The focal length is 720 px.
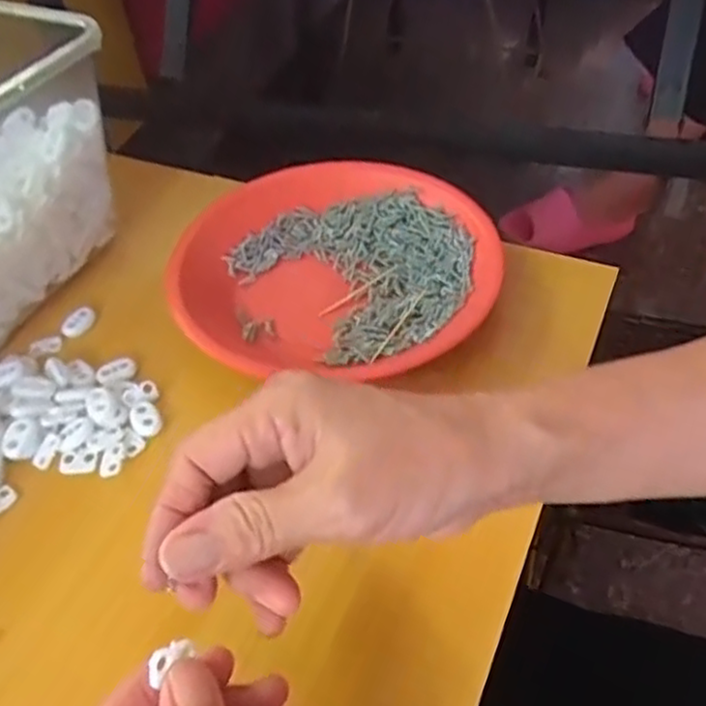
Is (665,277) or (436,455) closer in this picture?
(436,455)

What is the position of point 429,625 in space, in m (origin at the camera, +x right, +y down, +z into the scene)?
(0.033, 0.115, 0.304)

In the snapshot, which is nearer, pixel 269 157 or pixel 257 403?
pixel 257 403

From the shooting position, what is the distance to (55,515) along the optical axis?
0.352 meters

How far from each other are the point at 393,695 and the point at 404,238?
27.1cm

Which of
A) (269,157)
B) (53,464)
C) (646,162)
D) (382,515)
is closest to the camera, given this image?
(382,515)

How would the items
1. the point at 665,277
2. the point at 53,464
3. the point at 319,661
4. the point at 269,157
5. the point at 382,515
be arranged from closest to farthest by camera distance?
the point at 382,515 < the point at 319,661 < the point at 53,464 < the point at 269,157 < the point at 665,277

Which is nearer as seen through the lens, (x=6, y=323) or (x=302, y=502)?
(x=302, y=502)

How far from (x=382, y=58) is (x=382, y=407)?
164.7cm

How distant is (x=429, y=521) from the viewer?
246 mm

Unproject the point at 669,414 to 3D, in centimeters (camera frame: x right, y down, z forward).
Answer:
(12.3, 2.4, 27.8)

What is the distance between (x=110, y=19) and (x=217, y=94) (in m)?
0.329

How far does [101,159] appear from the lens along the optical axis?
435mm

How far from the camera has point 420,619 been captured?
0.998 ft

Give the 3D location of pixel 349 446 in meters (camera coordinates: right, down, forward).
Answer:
(-0.001, 0.031, 0.242)

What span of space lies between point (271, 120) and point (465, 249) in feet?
1.305

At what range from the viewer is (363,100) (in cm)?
185.5

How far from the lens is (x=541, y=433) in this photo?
25.8cm

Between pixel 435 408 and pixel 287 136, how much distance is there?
1.853 feet

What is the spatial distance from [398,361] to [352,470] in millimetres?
154

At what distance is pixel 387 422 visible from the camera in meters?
0.246

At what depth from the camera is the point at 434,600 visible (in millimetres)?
307

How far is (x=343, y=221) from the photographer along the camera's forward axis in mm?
478
